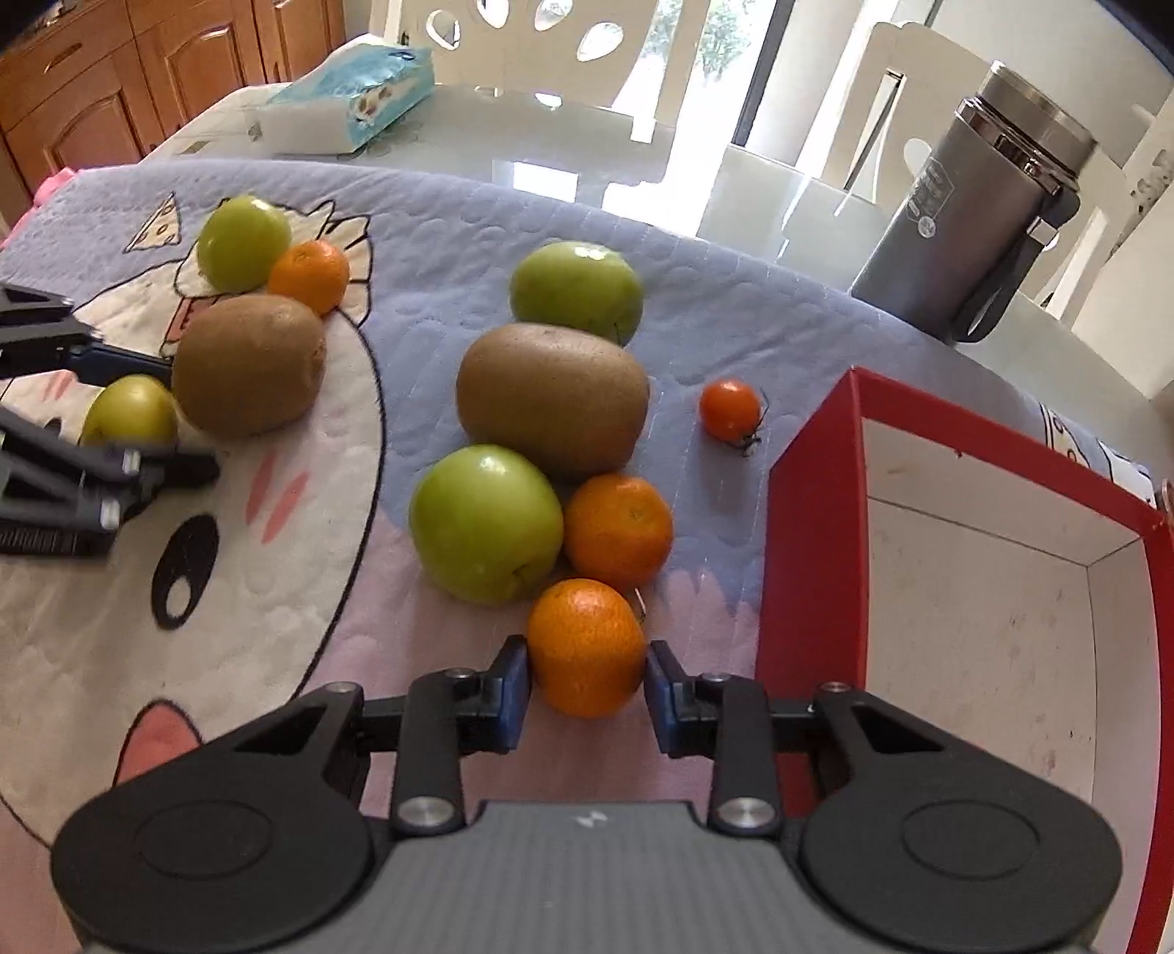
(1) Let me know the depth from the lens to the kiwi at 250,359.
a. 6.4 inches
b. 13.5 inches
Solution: a. 6.4 inches
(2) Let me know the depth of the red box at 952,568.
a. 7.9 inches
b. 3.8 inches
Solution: a. 7.9 inches
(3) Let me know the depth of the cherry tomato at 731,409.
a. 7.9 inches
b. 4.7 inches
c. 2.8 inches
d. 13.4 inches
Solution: a. 7.9 inches
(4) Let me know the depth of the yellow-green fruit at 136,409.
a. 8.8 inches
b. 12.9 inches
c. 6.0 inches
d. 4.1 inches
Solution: c. 6.0 inches
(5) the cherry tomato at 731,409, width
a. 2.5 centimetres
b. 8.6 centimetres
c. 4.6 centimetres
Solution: a. 2.5 centimetres
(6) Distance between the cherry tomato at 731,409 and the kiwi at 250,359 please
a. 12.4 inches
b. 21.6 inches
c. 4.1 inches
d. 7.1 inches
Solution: d. 7.1 inches
